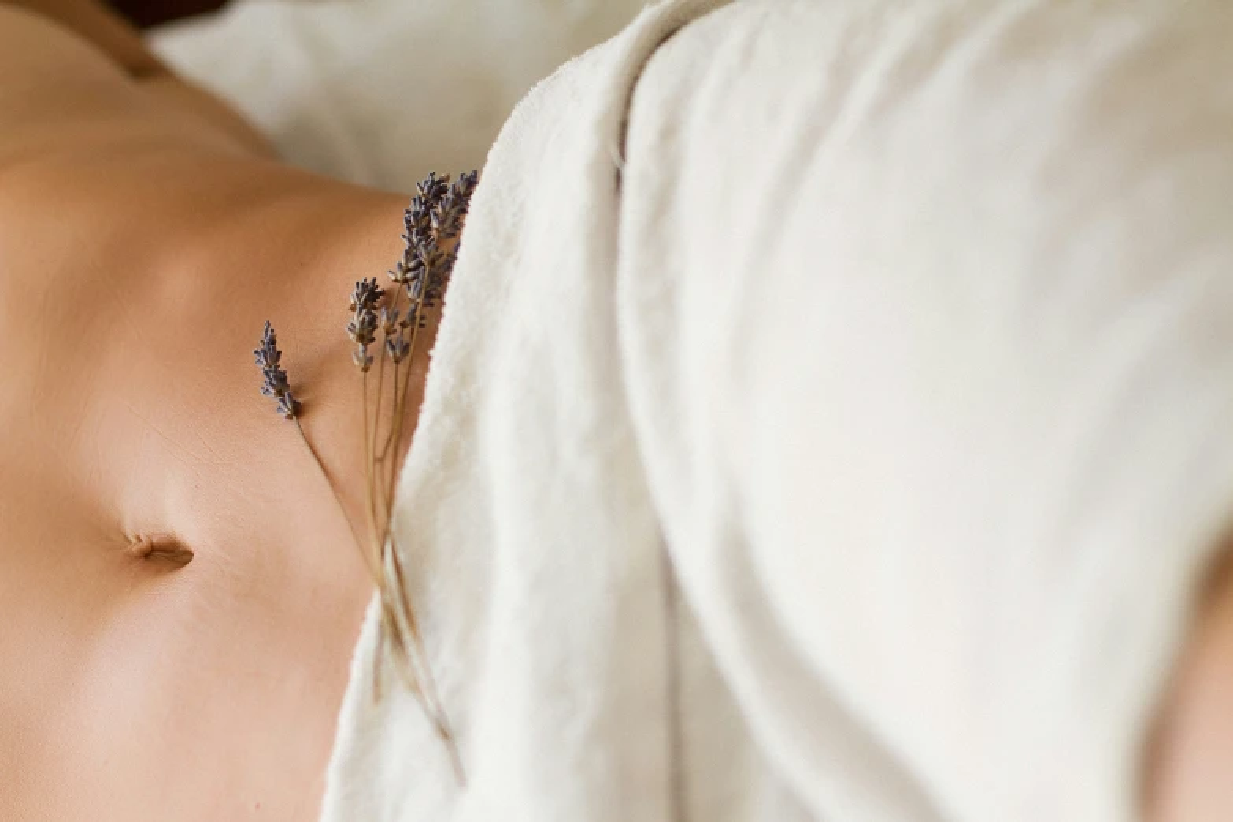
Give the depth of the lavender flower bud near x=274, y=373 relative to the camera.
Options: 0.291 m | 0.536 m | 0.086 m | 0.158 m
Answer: 0.536 m
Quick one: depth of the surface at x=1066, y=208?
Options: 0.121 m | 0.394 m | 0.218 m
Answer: 0.394 m
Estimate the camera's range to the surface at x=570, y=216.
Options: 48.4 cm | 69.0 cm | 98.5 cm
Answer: 48.4 cm
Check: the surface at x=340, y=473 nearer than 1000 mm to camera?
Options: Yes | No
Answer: Yes
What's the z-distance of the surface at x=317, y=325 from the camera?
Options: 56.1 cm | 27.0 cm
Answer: 56.1 cm
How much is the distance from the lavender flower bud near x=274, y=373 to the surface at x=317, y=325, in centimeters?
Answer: 3.2 cm.
